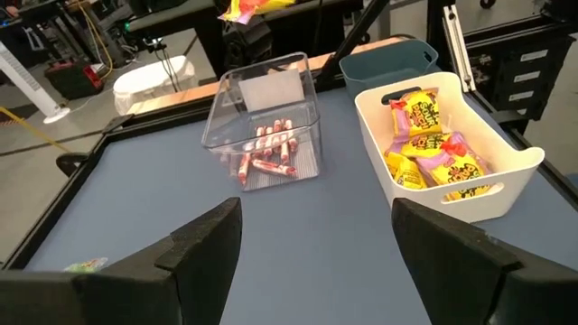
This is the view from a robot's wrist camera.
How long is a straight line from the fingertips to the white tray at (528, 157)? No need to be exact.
Measured from the fingertips, the white tray at (528, 157) is 27 centimetres away.
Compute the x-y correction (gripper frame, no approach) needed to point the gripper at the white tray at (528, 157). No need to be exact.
The alignment correction needed for the white tray at (528, 157) in the gripper's own frame is 21 centimetres right and 3 centimetres down.
